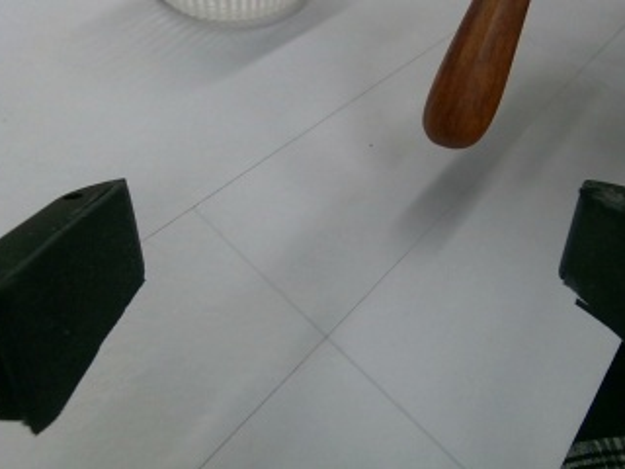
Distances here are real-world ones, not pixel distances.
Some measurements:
The direct distance between point x=612, y=225 and point x=553, y=219 works out to 195 mm.
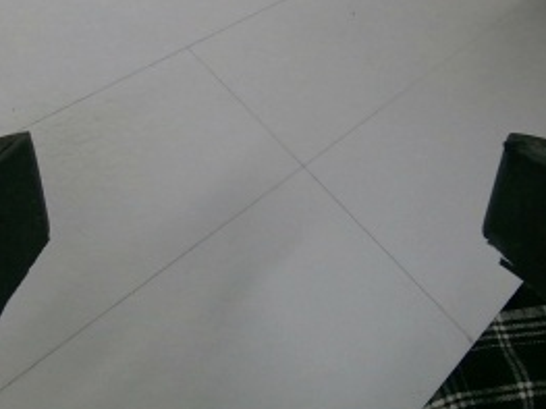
The direct distance between point x=358, y=13 and point x=13, y=341 works out to 259 mm.
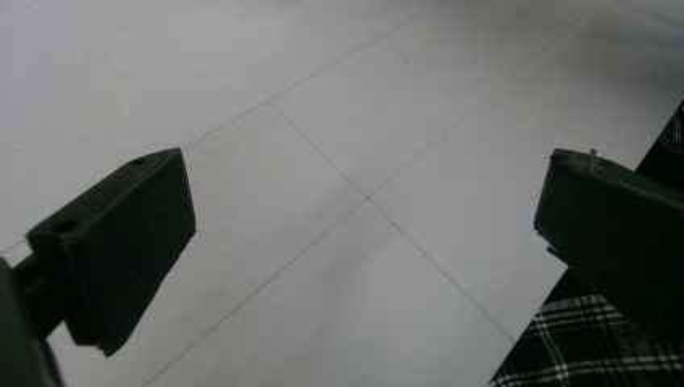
The direct distance between point x=405, y=62 and point x=497, y=250 works out to 152 mm.
